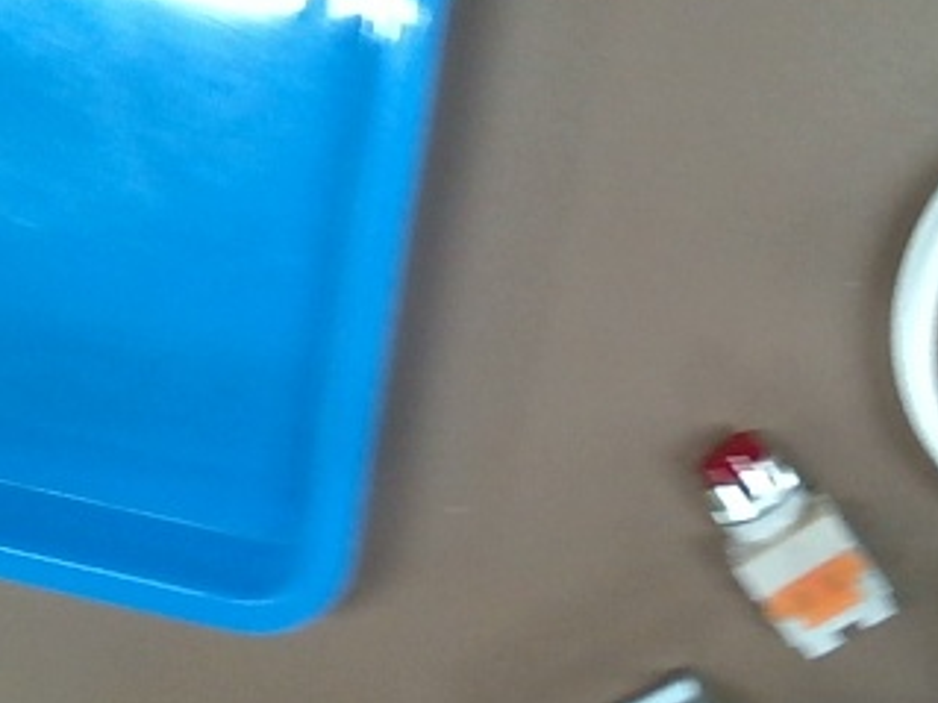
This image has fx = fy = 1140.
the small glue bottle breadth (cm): 4.1
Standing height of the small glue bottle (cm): 3.0
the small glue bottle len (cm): 8.2
